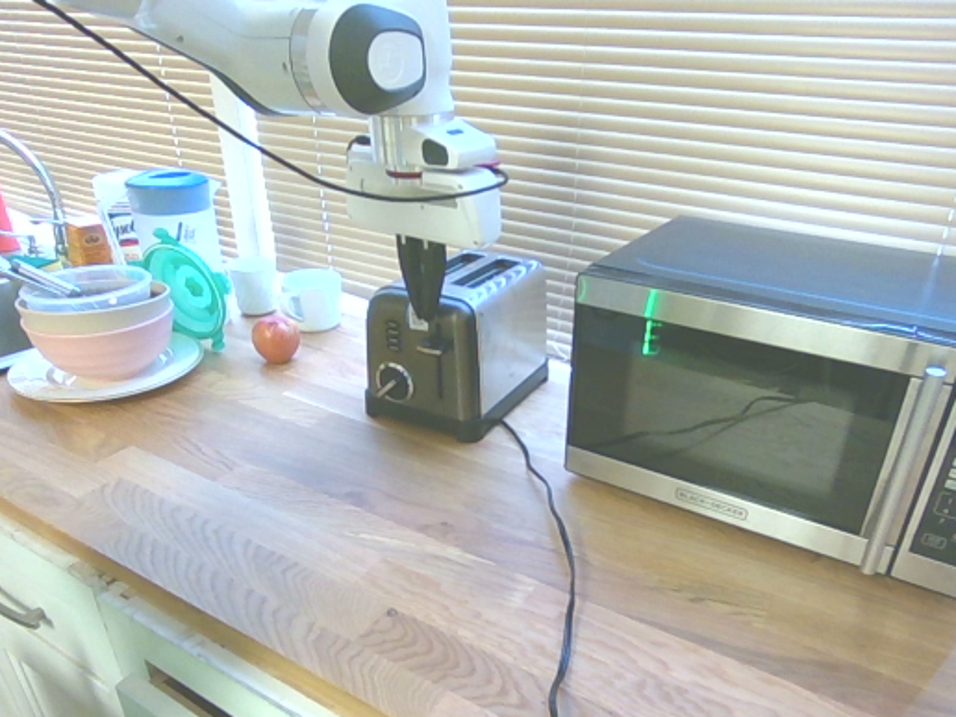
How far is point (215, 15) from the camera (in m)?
0.606
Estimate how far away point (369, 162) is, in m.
0.771
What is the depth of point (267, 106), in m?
0.675
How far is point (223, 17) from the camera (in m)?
0.613
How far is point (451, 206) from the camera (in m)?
0.725
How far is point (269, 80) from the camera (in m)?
0.638
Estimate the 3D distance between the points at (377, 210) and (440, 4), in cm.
21.2
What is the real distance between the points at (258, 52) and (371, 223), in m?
0.214
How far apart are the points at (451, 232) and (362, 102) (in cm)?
15.8
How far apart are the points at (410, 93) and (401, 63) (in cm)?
2.8
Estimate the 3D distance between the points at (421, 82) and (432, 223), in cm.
13.9
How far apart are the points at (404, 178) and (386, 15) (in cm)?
15.9
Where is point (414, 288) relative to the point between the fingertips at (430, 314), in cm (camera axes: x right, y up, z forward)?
-1.7, 2.6, -1.8
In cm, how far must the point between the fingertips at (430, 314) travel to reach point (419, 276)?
4.6
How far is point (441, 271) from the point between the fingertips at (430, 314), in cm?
5.8
